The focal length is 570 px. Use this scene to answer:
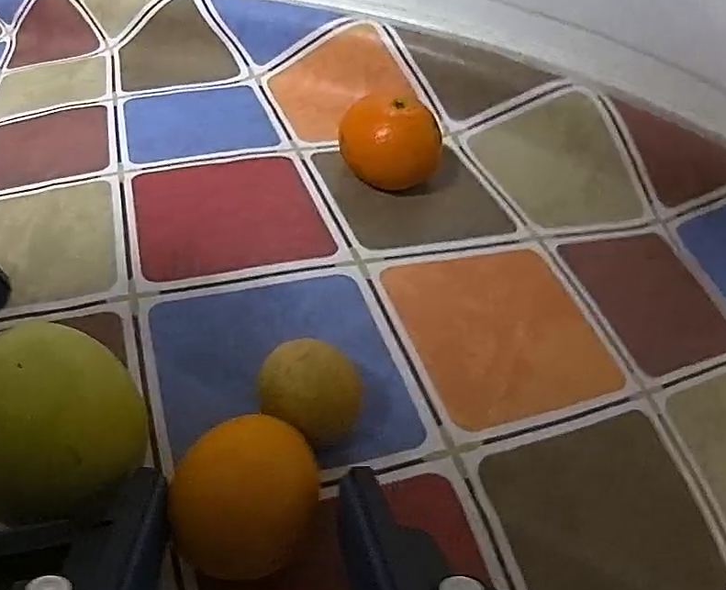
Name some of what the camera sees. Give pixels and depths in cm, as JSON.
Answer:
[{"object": "small yellow fruit", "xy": [309, 390], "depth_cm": 13.3}, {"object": "tangerine", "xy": [390, 140], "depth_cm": 21.3}, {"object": "orange", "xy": [242, 495], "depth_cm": 10.2}]

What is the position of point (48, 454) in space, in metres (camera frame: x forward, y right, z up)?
(0.096, -0.062, -0.032)

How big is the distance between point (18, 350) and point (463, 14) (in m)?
0.261

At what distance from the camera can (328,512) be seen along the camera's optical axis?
133 mm

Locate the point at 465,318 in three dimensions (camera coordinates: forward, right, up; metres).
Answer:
(0.186, 0.034, -0.008)

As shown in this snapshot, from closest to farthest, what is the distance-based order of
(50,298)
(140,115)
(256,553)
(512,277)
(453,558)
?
(256,553), (453,558), (50,298), (512,277), (140,115)

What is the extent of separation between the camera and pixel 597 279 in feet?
0.690

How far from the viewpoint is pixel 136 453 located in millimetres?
114

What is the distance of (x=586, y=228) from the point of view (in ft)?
0.765

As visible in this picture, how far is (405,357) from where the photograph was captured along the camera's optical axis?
171mm

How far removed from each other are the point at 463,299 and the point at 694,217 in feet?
0.464

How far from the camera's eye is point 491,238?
8.57 inches

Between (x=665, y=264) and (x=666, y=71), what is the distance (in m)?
0.106

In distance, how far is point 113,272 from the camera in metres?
0.179

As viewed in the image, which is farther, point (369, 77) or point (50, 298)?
point (369, 77)

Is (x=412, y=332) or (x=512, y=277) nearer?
(x=412, y=332)

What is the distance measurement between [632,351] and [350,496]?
0.425 feet

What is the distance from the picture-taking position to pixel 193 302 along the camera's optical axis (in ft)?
0.573
